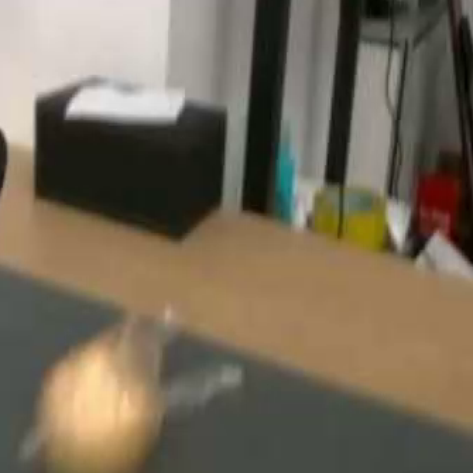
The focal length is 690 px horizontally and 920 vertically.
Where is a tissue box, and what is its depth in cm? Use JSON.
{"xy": [148, 177], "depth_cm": 77.9}
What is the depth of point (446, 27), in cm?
301.3
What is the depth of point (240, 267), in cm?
74.9
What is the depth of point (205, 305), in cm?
67.2
